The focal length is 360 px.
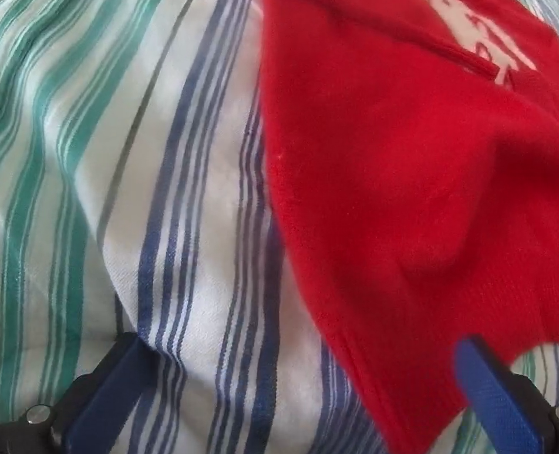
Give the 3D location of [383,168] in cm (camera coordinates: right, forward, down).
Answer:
(4.0, 13.7, -2.3)

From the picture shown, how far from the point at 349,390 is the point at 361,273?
0.123 feet

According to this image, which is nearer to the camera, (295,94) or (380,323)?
(380,323)

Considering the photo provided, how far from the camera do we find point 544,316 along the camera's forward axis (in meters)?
0.140

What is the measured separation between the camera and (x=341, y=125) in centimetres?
13.7

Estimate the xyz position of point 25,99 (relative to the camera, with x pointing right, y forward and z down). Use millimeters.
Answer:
(-91, 100, -45)

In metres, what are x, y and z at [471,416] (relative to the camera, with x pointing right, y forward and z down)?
(0.074, 0.113, 0.074)

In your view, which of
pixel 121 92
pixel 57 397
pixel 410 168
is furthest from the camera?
pixel 410 168

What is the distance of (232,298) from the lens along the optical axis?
4.01 inches

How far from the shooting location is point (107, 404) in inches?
2.88

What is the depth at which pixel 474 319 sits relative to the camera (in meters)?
0.124

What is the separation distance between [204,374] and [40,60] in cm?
12.9

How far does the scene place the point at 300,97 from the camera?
13.4 centimetres

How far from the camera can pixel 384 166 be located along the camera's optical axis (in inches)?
5.41

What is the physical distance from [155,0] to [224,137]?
0.086 meters

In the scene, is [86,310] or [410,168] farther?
[410,168]

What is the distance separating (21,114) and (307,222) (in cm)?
10.7

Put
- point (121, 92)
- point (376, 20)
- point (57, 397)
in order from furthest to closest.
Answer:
point (376, 20) > point (121, 92) > point (57, 397)

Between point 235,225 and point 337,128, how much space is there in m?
0.058

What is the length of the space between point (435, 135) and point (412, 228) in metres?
0.051

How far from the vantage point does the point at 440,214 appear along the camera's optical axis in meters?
0.132

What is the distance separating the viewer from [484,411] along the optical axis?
0.079 m
